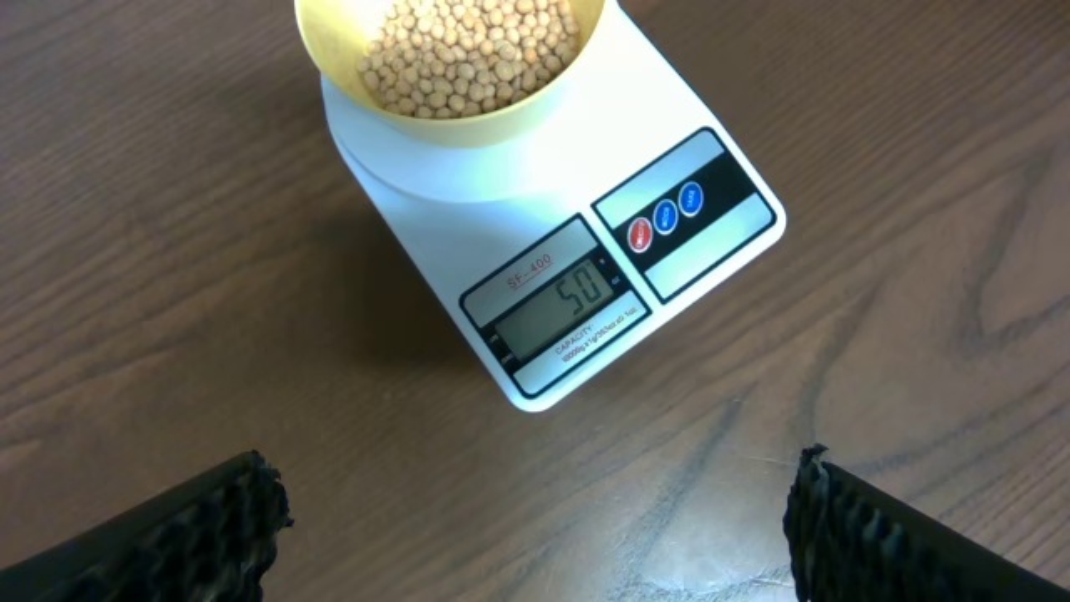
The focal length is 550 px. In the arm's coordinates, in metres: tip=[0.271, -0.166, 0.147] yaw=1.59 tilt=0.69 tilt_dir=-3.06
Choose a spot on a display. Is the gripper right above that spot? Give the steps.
Display: pixel (577, 293)
Going straight down, the gripper lands at: (553, 455)
Gap right in the picture ≈ 0.011 m
Gap up in the picture ≈ 0.070 m
Picture right, in the arm's axes = (cos(yaw), sin(yaw)) = (cos(1.59), sin(1.59)) = (-0.019, 1.000)
Picture up, in the arm's axes = (-sin(yaw), cos(yaw)) = (-1.000, -0.019)
Move = gap right × picture right + gap up × picture up = 0.011 × (-0.019, 1.000) + 0.070 × (-1.000, -0.019) = (-0.070, 0.010) m
Target = tip + move = (0.271, -0.166) + (-0.070, 0.010) = (0.201, -0.156) m
Distance to move = √((-0.070)² + 0.010²) = 0.071 m
Lined up (within 0.02 m)? 0.071 ≥ 0.02, so no
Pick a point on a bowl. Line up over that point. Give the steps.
Bowl: pixel (340, 24)
Going straight down, the gripper lands at: (553, 455)
Gap right in the picture ≈ -0.084 m
Gap up in the picture ≈ 0.166 m
Picture right, in the arm's axes = (cos(yaw), sin(yaw)) = (cos(1.59), sin(1.59)) = (-0.019, 1.000)
Picture up, in the arm's axes = (-sin(yaw), cos(yaw)) = (-1.000, -0.019)
Move = gap right × picture right + gap up × picture up = -0.084 × (-0.019, 1.000) + 0.166 × (-1.000, -0.019) = (-0.164, -0.087) m
Target = tip + move = (0.271, -0.166) + (-0.164, -0.087) = (0.107, -0.253) m
Distance to move = √((-0.164)² + (-0.087)²) = 0.186 m
Lined up to begin with (within 0.02 m)? 0.186 ≥ 0.02, so no
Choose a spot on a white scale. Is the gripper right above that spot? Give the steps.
White scale: pixel (570, 228)
Going straight down, the gripper lands at: (553, 455)
Gap right in the picture ≈ 0.008 m
Gap up in the picture ≈ 0.099 m
Picture right, in the arm's axes = (cos(yaw), sin(yaw)) = (cos(1.59), sin(1.59)) = (-0.019, 1.000)
Picture up, in the arm's axes = (-sin(yaw), cos(yaw)) = (-1.000, -0.019)
Move = gap right × picture right + gap up × picture up = 0.008 × (-0.019, 1.000) + 0.099 × (-1.000, -0.019) = (-0.099, 0.006) m
Target = tip + move = (0.271, -0.166) + (-0.099, 0.006) = (0.172, -0.160) m
Distance to move = √((-0.099)² + 0.006²) = 0.099 m
Lined up (within 0.02 m)? 0.099 ≥ 0.02, so no
